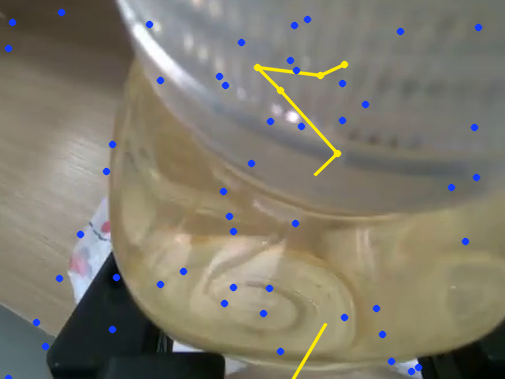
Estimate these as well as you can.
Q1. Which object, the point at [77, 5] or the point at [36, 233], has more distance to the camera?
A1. The point at [77, 5].

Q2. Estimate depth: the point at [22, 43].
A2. Around 534 mm.

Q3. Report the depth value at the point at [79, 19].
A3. Around 540 mm.

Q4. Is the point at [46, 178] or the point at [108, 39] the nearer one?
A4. The point at [46, 178].

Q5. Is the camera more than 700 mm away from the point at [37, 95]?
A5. No.

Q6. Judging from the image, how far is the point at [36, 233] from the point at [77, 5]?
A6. Around 355 mm.

